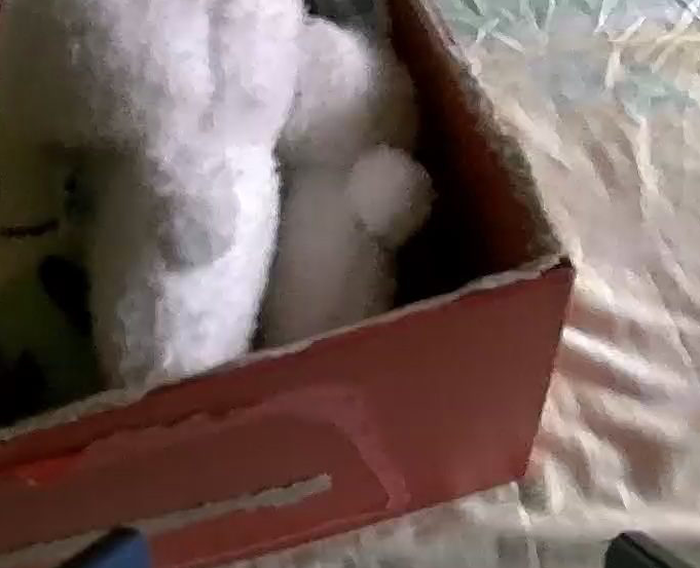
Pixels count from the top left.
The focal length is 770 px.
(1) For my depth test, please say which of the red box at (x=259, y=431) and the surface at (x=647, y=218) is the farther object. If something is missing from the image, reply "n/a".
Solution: The surface at (x=647, y=218)
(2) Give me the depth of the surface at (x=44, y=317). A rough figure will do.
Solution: 19 cm
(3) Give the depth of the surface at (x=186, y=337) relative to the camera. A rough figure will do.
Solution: 15 cm
